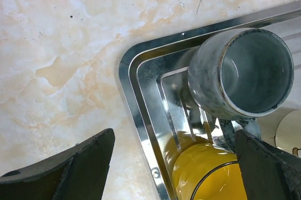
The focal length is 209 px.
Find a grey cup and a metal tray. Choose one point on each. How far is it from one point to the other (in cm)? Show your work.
Grey cup: at (239, 70), depth ≈ 26.0 cm
Metal tray: at (129, 81), depth ≈ 23.6 cm
Difference in the image plane ≈ 13.3 cm
Depth difference = 26.0 - 23.6 = 2.4 cm
Total distance = √(difference in the image plane² + depth difference²) = √(13.3² + 2.4²) = 13.5 cm
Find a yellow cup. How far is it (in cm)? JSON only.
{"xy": [213, 193], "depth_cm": 27.3}
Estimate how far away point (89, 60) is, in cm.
23.4
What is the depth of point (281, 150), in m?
0.102
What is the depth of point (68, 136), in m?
0.236
